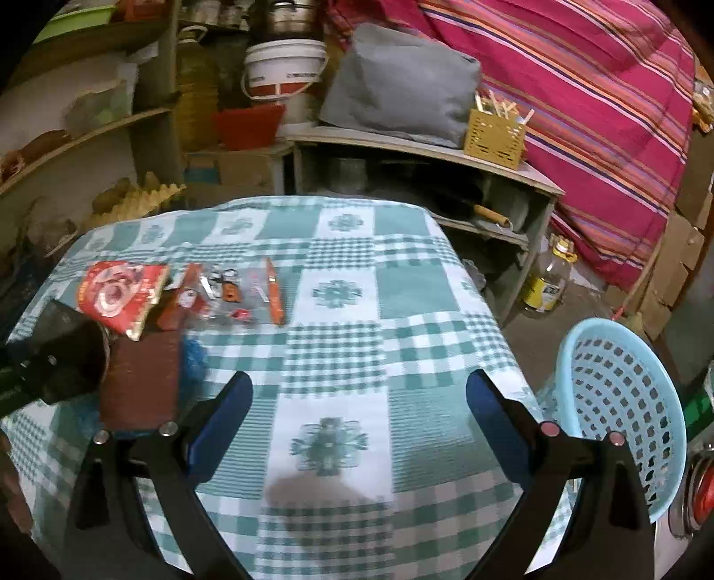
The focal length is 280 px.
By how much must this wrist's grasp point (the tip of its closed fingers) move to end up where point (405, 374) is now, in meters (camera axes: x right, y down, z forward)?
(0.036, 0.027, 0.076)

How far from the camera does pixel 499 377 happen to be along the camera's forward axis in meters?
0.199

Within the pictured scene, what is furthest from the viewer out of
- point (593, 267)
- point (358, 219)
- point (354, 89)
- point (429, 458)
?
point (593, 267)

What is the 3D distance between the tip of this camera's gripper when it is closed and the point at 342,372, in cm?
8.3

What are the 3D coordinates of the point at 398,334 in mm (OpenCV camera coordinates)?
(35, 37, 237)

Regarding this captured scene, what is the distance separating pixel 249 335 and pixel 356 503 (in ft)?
0.533

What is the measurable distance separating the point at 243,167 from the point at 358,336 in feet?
2.042

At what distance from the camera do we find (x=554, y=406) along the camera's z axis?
182 millimetres

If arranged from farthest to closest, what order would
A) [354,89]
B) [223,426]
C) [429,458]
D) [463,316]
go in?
[354,89]
[463,316]
[429,458]
[223,426]

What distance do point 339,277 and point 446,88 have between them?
2.116ft

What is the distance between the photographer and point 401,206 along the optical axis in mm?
434

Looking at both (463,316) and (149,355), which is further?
(463,316)

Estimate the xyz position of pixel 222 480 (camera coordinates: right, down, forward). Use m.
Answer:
(-0.087, 0.121, 0.130)

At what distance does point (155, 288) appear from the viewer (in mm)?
194

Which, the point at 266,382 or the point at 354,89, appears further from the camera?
the point at 354,89

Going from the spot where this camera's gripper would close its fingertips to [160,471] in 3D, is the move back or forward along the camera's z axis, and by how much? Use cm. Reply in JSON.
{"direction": "back", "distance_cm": 8.5}

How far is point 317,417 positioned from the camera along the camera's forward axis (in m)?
0.176

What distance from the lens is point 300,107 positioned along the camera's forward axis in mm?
781

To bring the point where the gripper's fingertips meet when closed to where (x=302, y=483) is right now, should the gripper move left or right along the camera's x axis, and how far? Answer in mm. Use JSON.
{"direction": "left", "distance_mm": 35}

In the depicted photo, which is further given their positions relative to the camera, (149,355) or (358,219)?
(358,219)

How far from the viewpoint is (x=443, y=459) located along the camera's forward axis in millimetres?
152

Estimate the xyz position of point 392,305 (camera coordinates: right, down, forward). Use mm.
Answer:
(33, 12, 265)

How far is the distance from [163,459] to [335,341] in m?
0.183

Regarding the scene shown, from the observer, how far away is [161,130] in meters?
0.564

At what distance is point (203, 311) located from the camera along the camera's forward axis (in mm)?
207

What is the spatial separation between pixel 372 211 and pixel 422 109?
1.497 ft

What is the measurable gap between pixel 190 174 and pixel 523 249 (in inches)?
41.37
